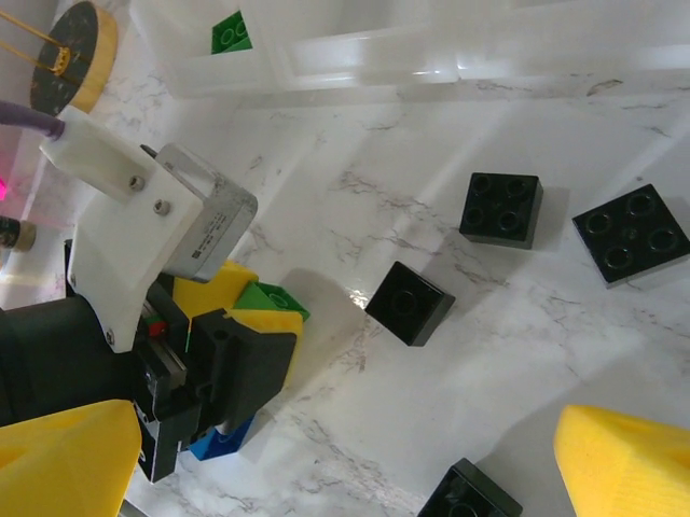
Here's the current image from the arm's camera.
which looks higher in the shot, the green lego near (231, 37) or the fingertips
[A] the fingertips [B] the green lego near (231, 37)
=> B
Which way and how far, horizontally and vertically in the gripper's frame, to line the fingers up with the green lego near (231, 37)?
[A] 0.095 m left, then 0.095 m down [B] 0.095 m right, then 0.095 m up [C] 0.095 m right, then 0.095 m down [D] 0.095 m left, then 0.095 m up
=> D
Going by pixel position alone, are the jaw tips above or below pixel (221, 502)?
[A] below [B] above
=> B
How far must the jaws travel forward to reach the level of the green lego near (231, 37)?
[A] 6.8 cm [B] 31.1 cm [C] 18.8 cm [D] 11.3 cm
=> B
